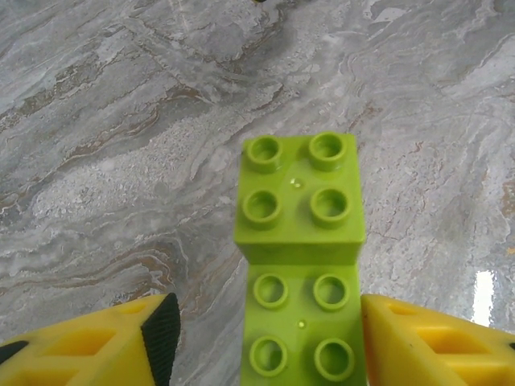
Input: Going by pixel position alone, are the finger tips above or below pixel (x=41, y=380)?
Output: above
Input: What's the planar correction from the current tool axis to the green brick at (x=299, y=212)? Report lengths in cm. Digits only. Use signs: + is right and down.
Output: 0.8, -3.4
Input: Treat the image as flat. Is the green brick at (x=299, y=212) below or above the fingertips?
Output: above
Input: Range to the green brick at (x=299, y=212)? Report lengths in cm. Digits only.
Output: 7.8
